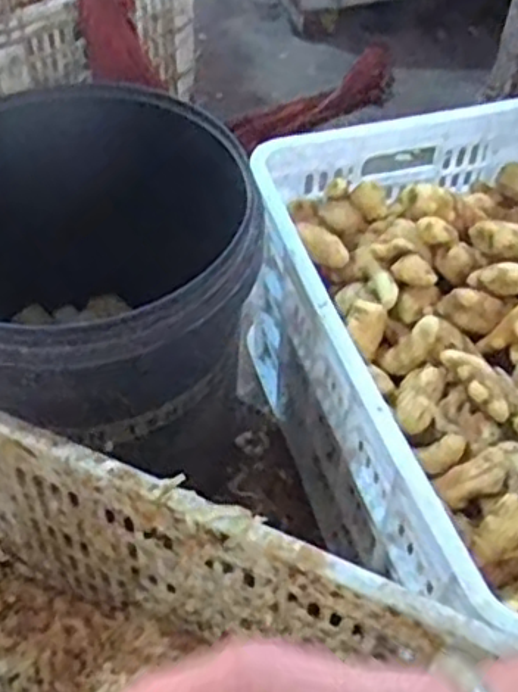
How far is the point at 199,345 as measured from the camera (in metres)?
0.67

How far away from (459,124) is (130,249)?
0.37 m

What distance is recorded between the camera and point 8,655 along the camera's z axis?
2.511 feet

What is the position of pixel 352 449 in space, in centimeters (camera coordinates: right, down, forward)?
(7.9, 8.8, 72.8)

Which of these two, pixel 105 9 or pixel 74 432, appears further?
pixel 105 9

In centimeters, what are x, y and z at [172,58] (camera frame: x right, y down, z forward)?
(-12.3, -41.0, 115.3)

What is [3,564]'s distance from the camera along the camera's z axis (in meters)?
0.80

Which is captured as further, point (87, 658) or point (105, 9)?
point (105, 9)

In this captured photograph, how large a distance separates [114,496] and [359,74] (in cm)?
89.9

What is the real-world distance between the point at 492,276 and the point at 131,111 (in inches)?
14.19

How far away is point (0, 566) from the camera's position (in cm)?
79.7

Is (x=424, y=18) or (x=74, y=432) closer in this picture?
(x=74, y=432)

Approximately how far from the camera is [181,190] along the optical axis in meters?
0.80

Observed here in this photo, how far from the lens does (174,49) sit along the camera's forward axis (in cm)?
114.4

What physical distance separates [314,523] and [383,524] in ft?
0.73

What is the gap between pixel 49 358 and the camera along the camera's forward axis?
57.8 centimetres

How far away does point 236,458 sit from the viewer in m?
0.93

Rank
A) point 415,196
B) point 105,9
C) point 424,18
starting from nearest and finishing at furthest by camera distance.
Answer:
1. point 415,196
2. point 105,9
3. point 424,18

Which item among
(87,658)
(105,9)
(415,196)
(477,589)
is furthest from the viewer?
(105,9)

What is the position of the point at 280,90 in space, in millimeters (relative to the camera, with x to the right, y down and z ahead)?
(36, -437, 1400)

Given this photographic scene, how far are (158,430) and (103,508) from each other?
0.10 meters

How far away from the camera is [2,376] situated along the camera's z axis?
0.59 meters

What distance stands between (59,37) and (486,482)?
0.74 m
